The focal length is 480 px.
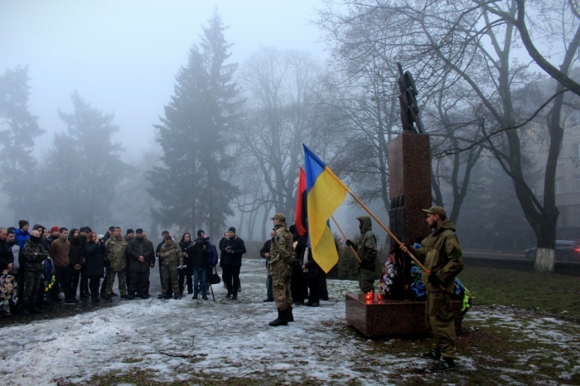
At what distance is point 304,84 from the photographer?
41844mm

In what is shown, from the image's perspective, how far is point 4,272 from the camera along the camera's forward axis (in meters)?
10.0

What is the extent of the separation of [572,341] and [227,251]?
7923 mm

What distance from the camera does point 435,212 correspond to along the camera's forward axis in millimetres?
6223

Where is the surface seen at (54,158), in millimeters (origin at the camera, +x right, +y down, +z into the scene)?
(-23060, -3364, 46688)

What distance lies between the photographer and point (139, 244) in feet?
43.3

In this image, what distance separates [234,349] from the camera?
6.77m

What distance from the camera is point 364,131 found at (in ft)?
90.9

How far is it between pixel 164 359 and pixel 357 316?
3.10 m

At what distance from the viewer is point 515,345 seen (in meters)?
6.93

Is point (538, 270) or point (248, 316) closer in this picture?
point (248, 316)

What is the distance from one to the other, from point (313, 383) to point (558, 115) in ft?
66.8

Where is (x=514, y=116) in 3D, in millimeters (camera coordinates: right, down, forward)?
(10517, -3583, 22312)

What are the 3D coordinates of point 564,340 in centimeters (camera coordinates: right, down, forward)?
(419, 224, 728)

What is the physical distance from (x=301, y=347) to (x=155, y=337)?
2448 millimetres

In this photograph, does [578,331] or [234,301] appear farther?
[234,301]

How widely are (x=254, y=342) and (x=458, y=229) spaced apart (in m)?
40.8

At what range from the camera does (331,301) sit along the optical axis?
1209 cm

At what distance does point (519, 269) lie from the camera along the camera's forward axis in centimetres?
2200

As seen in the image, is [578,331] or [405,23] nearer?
[578,331]

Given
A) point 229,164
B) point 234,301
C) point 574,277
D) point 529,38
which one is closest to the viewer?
point 234,301

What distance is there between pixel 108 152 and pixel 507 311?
166 ft

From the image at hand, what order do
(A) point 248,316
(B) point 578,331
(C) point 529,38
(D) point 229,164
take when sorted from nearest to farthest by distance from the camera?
(B) point 578,331
(A) point 248,316
(C) point 529,38
(D) point 229,164
